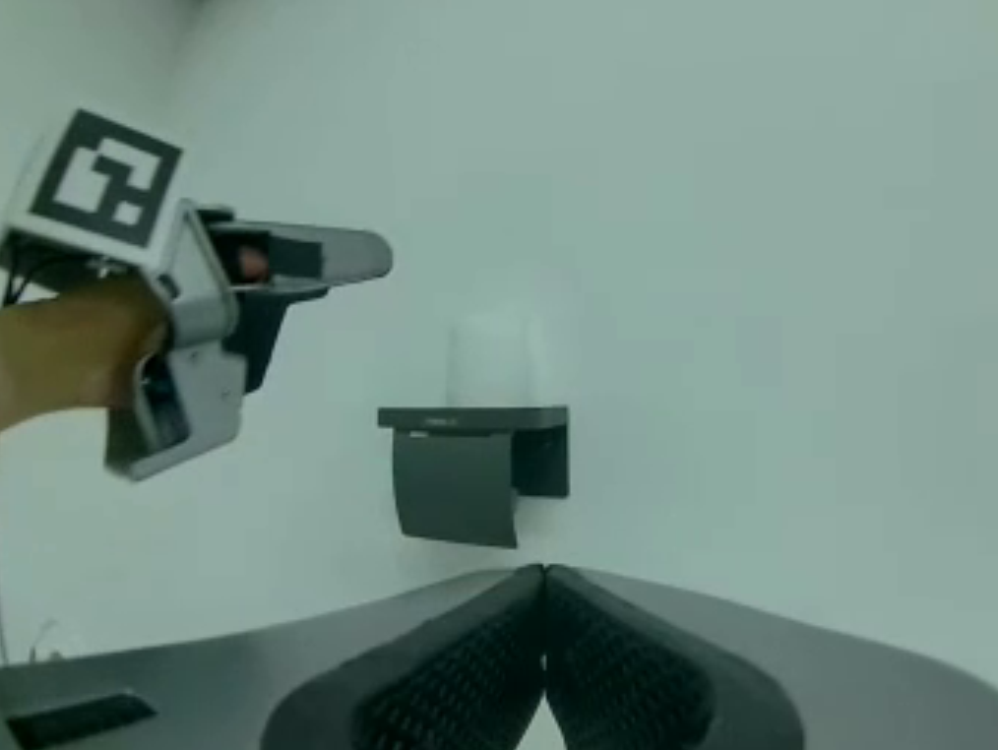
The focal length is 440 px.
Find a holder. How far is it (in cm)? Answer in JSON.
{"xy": [470, 462], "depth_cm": 38.6}
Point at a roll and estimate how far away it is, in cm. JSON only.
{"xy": [494, 355], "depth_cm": 45.0}
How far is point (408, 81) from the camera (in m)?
0.599
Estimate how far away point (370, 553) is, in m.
0.511
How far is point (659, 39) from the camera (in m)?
0.494
